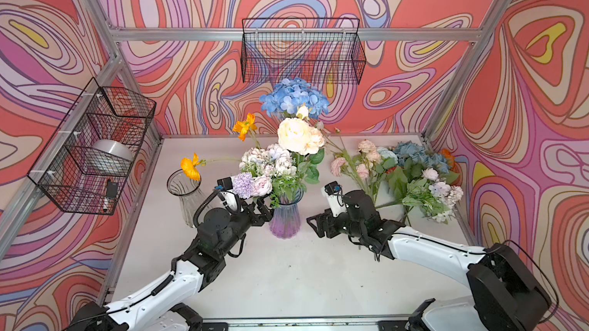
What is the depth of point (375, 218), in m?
0.69
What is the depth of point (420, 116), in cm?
123.8
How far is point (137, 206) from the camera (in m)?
1.06
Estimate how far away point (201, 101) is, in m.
1.15
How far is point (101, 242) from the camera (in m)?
0.89
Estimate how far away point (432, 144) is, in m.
1.28
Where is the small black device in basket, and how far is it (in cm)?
(112, 186), 74.6 cm
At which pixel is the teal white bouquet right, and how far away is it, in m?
(420, 178), 0.980 m
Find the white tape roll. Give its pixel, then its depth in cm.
(112, 147), 75.6 cm
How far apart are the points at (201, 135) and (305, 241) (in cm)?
67.5
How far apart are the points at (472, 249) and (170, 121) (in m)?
1.14
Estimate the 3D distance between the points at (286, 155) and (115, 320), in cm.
48.3
